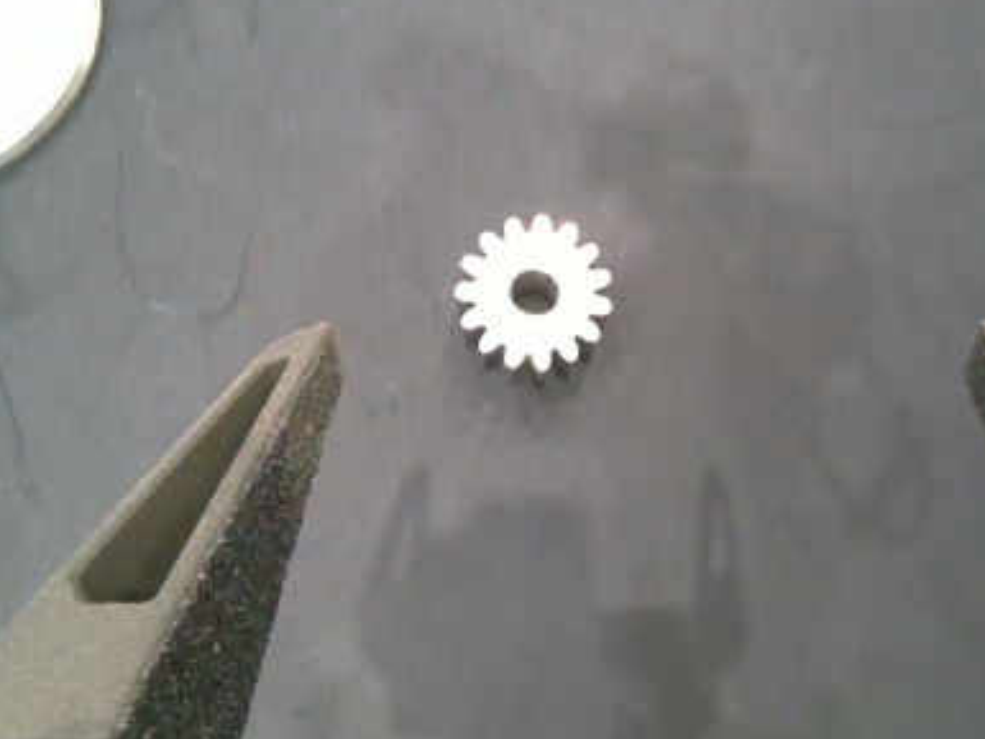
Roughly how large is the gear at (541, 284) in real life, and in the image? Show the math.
Real span: about 4.9 cm
Edges: (488, 358), (578, 233)
Apparent span = sqrt((578 - 488)^2 + (358 - 233)^2) = 154 px
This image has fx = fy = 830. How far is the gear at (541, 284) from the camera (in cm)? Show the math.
Distance from the camera = focal length * real span / apparent span = 830 * 4.9 / 154 = 26.4 cm
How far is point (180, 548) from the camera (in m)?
0.088
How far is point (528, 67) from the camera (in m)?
0.307
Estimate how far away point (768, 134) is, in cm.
31.1
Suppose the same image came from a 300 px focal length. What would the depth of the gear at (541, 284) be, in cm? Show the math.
Distance from the camera = focal length * real span / apparent span = 300 * 4.9 / 154 = 9.5 cm
